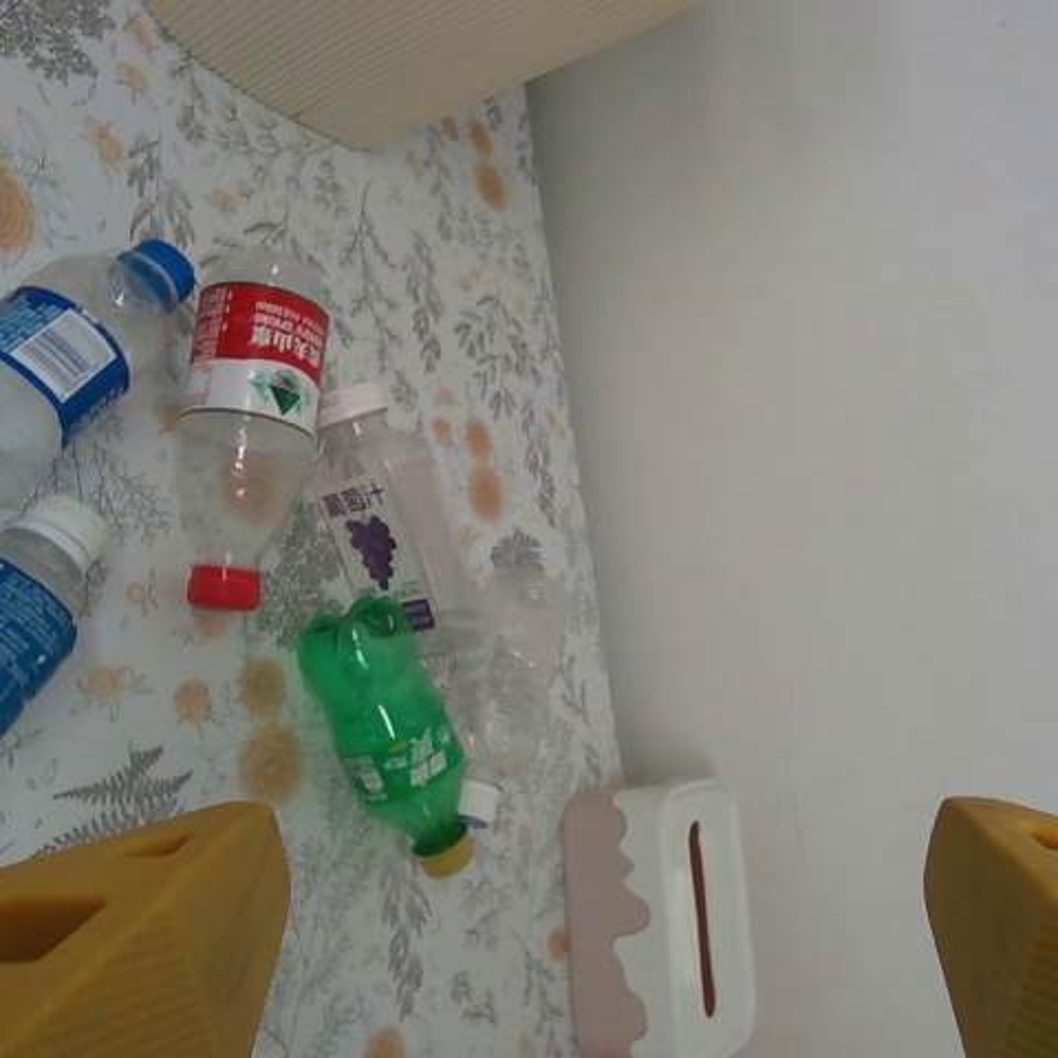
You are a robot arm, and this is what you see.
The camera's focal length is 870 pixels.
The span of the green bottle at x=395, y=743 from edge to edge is 5.6 cm.
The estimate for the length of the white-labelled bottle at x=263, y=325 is 17.4 cm.
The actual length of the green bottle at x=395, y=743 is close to 15.7 cm.
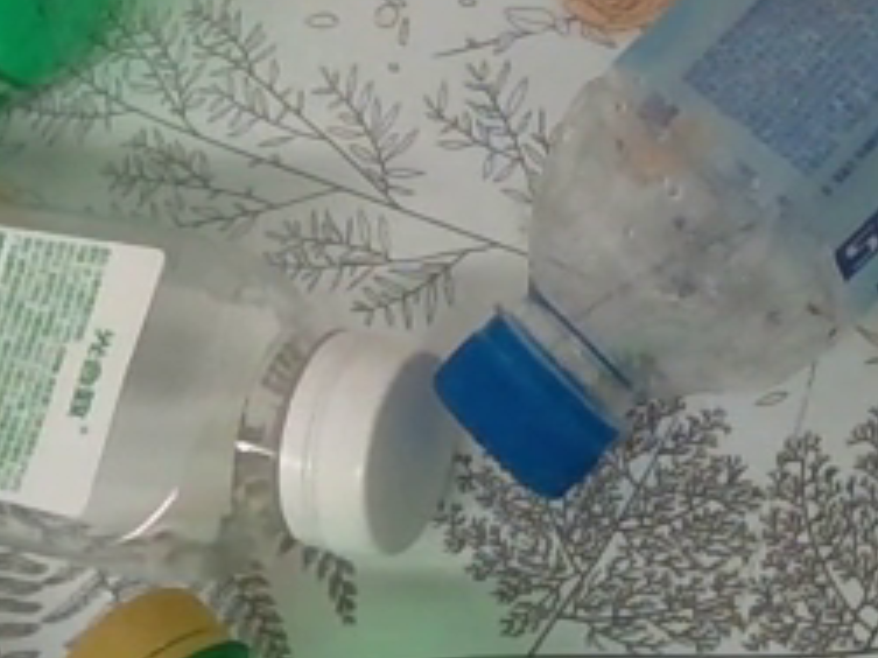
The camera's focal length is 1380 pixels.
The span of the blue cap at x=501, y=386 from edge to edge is 1.9 cm.
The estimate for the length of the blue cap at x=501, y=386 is 3.0 cm.
